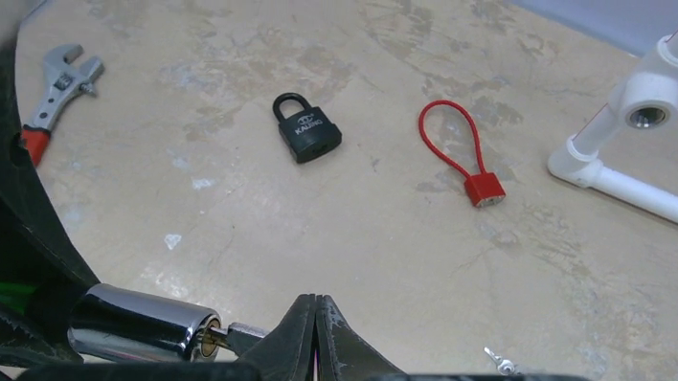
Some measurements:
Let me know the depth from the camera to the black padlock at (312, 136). ~444 mm
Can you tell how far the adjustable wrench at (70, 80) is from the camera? ~474 mm
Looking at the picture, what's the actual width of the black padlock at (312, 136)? ~52 mm
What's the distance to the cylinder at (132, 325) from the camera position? ~118 mm
